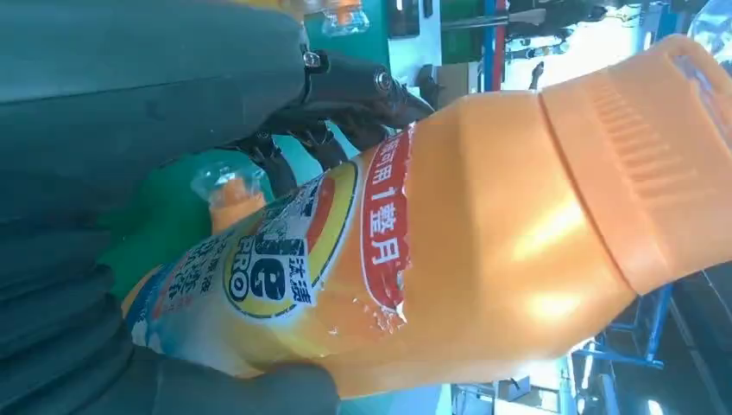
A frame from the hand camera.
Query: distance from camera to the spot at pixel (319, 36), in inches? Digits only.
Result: 21.0
